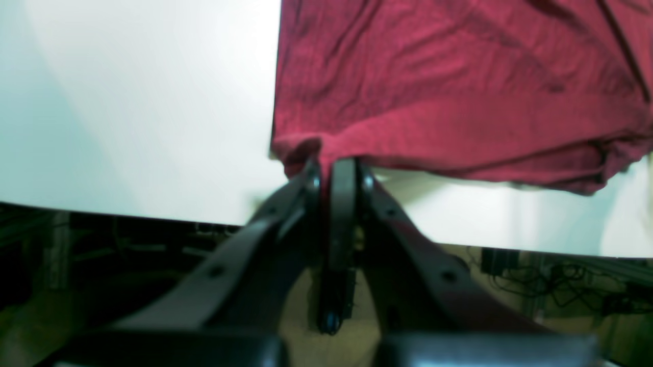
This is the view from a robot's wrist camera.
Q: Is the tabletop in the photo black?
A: No, it is white.
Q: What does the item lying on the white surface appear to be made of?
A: Fabric
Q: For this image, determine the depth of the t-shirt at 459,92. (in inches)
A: 9.6 inches or so.
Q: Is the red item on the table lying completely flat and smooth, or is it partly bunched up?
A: Partly bunched up
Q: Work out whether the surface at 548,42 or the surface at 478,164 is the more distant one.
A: The surface at 548,42 sits farther back.
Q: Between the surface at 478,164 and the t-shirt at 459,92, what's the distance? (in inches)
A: 2.6 inches
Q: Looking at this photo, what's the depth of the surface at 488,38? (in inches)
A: I'd say 9.9 inches.
